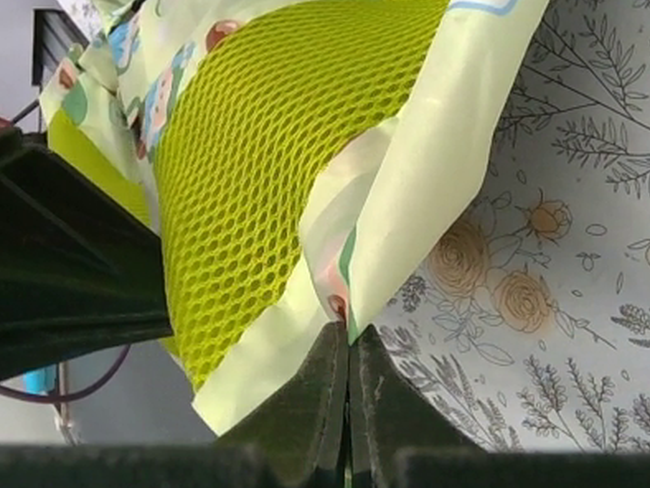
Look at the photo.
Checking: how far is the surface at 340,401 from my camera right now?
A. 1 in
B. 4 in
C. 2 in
B
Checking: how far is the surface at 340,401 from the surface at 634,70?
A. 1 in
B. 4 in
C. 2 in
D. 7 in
D
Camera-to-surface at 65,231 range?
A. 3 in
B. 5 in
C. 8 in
C
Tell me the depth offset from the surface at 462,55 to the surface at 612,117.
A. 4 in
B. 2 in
A
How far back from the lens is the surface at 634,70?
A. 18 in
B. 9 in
B
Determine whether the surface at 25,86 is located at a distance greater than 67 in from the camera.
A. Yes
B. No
B
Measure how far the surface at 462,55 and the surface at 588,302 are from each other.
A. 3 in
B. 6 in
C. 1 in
B
